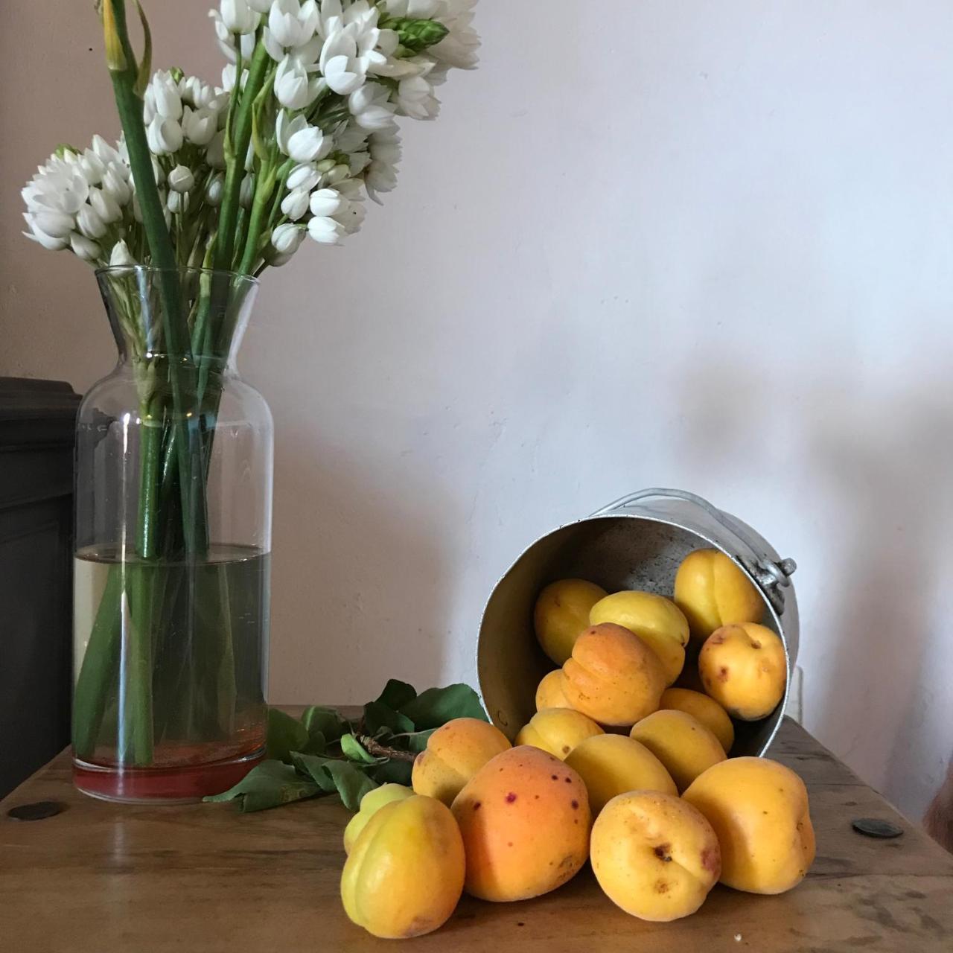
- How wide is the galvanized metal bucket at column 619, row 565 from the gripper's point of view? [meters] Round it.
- 0.14m
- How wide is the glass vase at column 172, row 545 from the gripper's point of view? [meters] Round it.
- 0.08m
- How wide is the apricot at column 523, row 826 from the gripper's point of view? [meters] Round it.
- 0.05m
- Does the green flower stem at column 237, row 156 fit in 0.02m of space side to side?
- yes
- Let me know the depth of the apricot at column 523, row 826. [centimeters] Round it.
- 53cm
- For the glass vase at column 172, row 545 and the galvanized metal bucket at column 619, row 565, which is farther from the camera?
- the galvanized metal bucket
